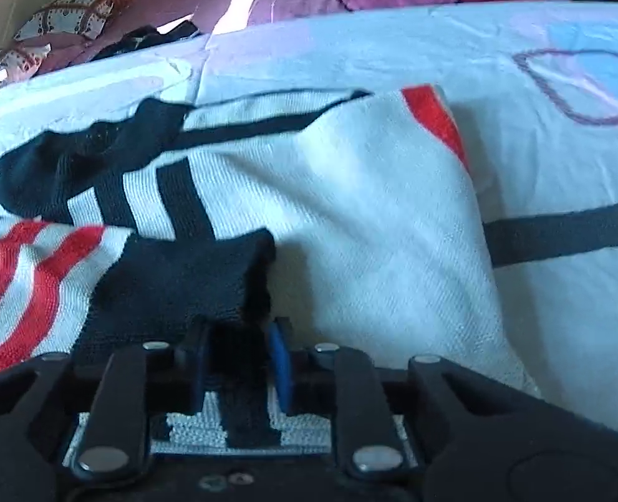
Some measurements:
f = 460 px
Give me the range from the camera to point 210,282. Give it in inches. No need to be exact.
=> 6 inches
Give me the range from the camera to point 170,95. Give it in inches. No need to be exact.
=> 13 inches
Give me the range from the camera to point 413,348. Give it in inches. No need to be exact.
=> 6 inches
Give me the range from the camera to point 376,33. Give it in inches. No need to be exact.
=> 14 inches
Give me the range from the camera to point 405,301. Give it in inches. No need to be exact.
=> 7 inches
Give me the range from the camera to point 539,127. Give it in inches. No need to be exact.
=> 10 inches
